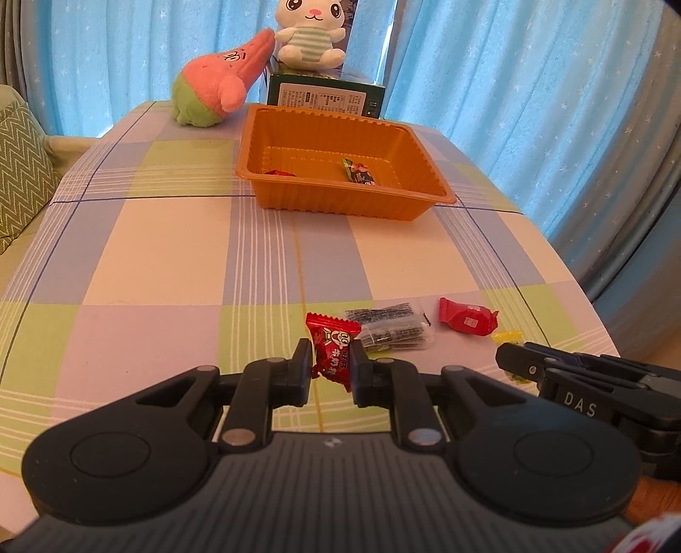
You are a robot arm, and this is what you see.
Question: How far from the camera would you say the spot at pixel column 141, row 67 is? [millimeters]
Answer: 707 millimeters.

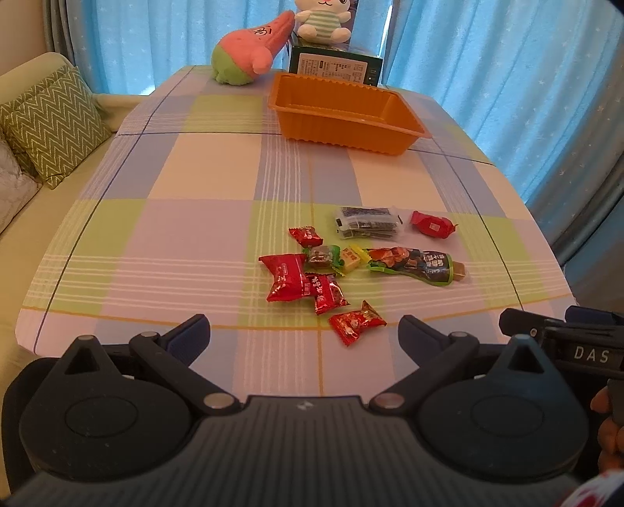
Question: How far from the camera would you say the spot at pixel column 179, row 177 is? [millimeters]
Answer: 378 millimeters.

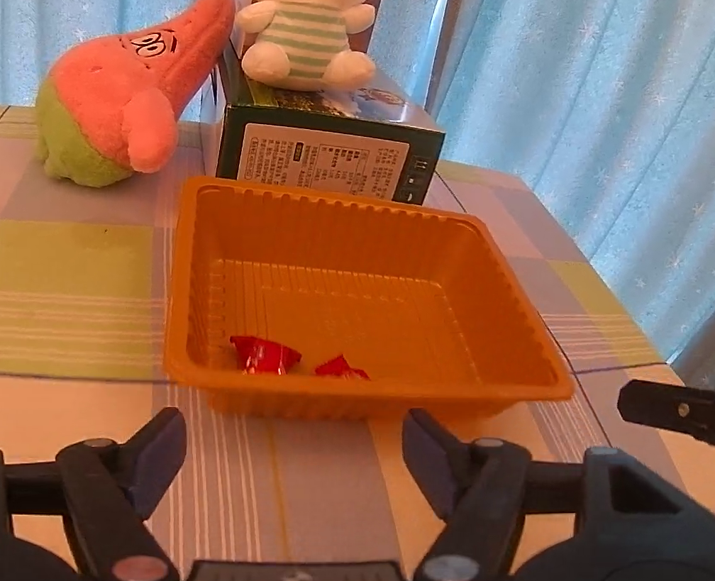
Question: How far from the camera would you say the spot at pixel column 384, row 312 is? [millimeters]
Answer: 446 millimeters.

